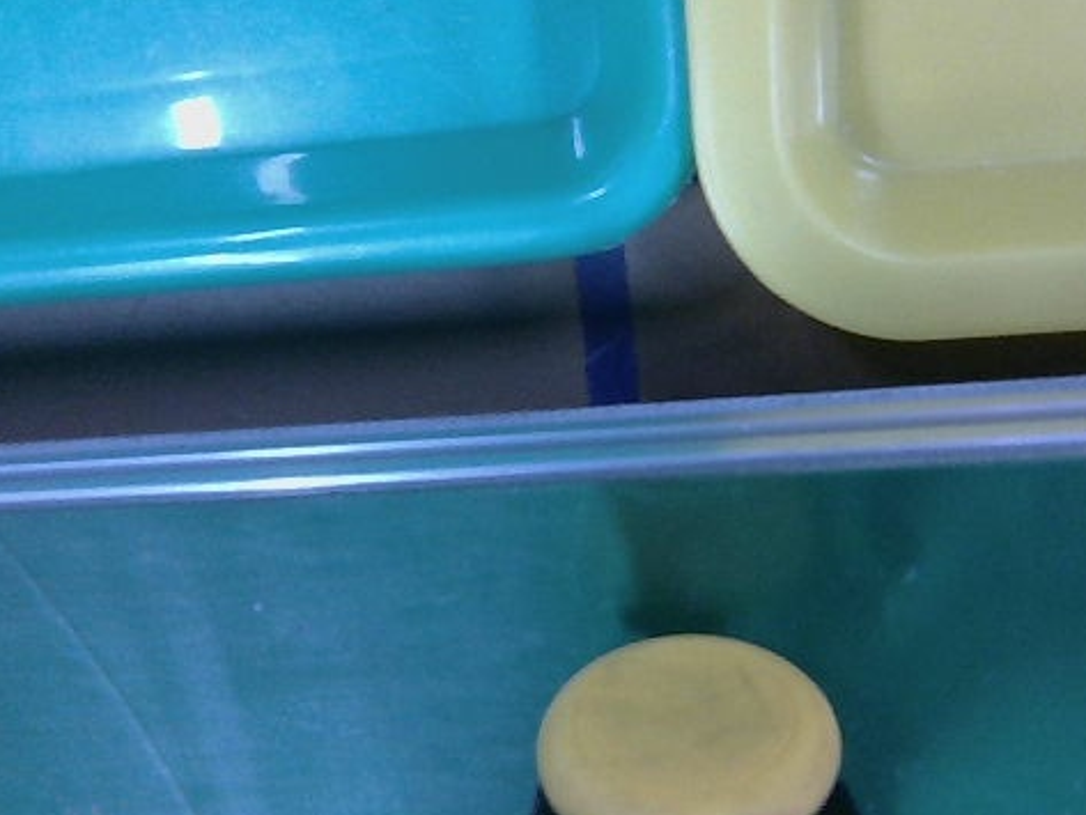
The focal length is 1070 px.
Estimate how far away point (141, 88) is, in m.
0.201
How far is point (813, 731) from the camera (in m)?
0.137
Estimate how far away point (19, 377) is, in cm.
22.8
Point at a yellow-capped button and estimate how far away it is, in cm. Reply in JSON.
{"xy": [689, 744], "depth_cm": 13.6}
